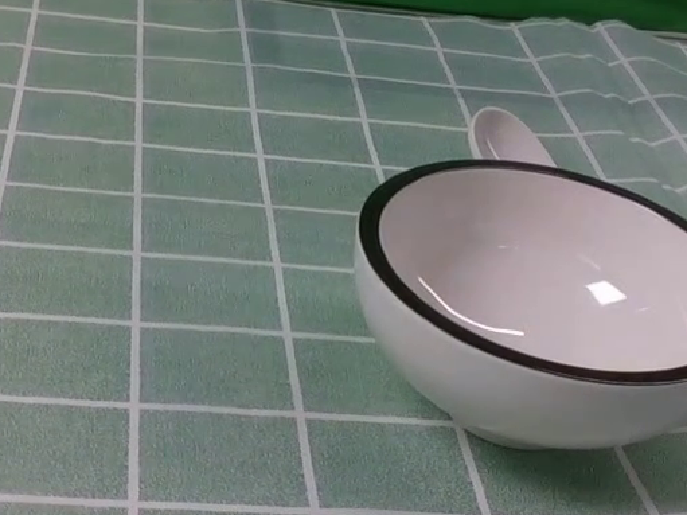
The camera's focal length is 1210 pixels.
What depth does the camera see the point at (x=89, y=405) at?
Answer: 0.336 m
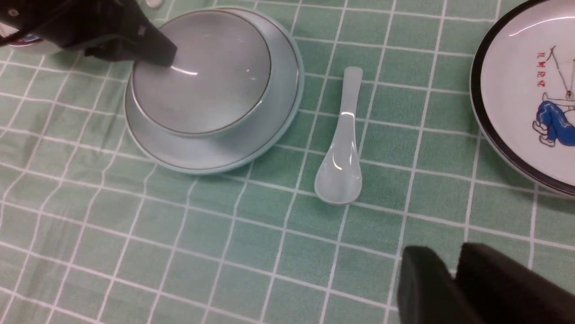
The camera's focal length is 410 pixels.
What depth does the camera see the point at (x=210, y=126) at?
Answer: 0.345 m
